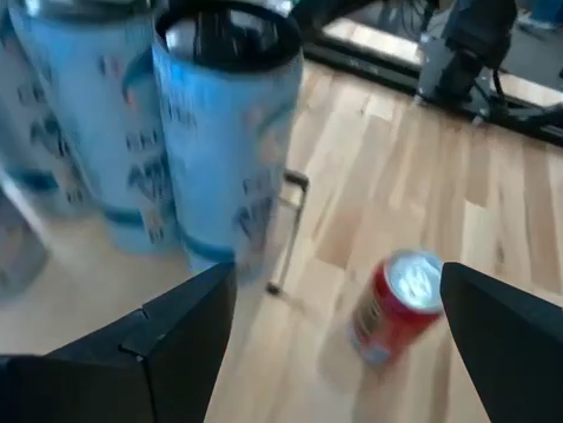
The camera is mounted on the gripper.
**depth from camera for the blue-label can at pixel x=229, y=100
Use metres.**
0.129 metres.

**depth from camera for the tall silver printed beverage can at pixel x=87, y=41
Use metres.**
0.131 metres.

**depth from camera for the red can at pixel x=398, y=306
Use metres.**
0.292 metres.

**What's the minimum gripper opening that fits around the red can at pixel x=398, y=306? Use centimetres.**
5.7 centimetres.

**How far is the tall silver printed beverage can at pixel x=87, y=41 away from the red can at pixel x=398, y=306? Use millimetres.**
254 millimetres.

